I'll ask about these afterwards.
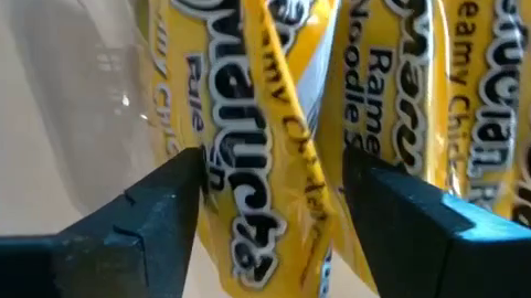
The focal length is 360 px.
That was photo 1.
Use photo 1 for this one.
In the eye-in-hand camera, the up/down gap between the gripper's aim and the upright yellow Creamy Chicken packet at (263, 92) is 30 mm up.
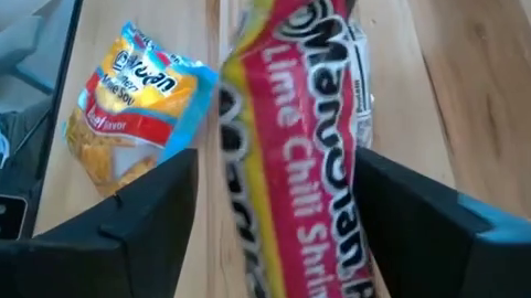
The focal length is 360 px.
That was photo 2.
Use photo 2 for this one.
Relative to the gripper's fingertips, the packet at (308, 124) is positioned 5 mm to the right, 22 mm up and 20 mm back.
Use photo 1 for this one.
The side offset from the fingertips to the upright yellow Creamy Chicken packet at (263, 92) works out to 6 mm to the left.
